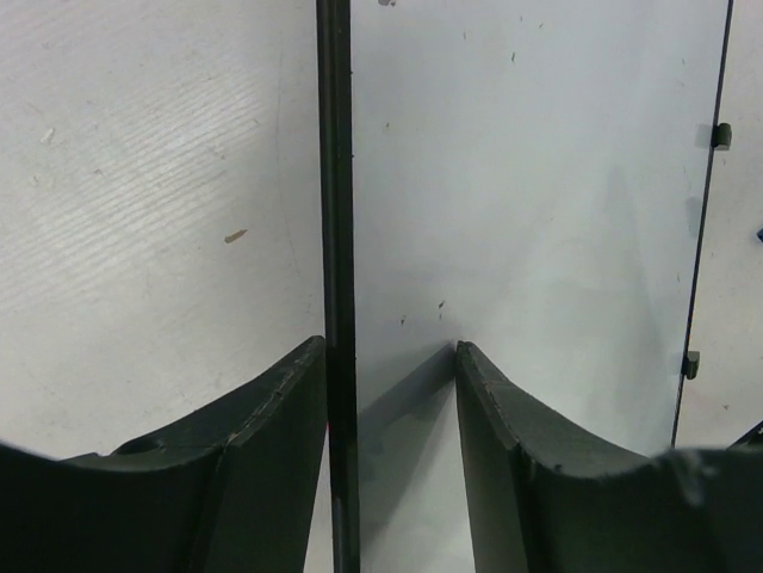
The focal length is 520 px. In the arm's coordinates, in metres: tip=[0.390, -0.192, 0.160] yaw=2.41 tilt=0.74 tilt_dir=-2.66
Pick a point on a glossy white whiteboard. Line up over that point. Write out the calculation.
Glossy white whiteboard: at (532, 104)
Where the gripper would land: (390, 351)
Gap right in the image ≈ 0.051 m
Gap up in the image ≈ 0.073 m
Image right, in the arm's axes = (cos(yaw), sin(yaw)) = (cos(2.41), sin(2.41)) = (-0.744, 0.668)
Image up, in the arm's axes = (-sin(yaw), cos(yaw)) = (-0.668, -0.744)
Move = gap right * image right + gap up * image up = 0.051 * (-0.744, 0.668) + 0.073 * (-0.668, -0.744) = (-0.087, -0.020) m
Target = tip + move = (0.390, -0.192) + (-0.087, -0.020) = (0.303, -0.212) m
Length of the move = sqrt((-0.087)^2 + (-0.020)^2) = 0.089 m
Lined up to begin with (within 0.02 m)? 0.089 >= 0.02, so no
